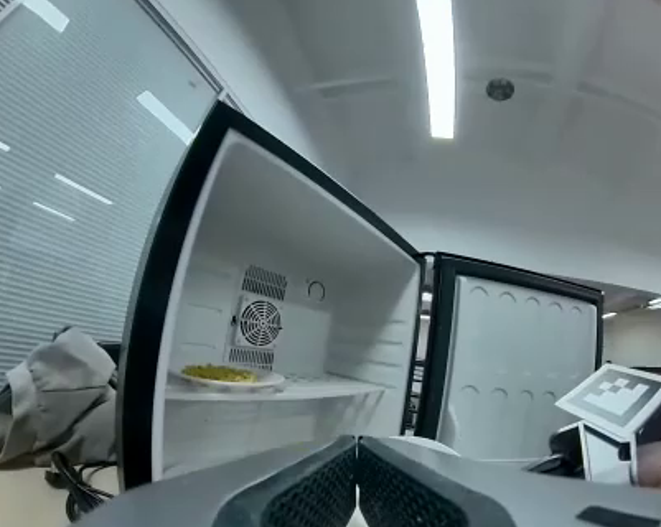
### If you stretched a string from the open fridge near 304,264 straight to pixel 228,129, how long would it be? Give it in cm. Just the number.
31.8

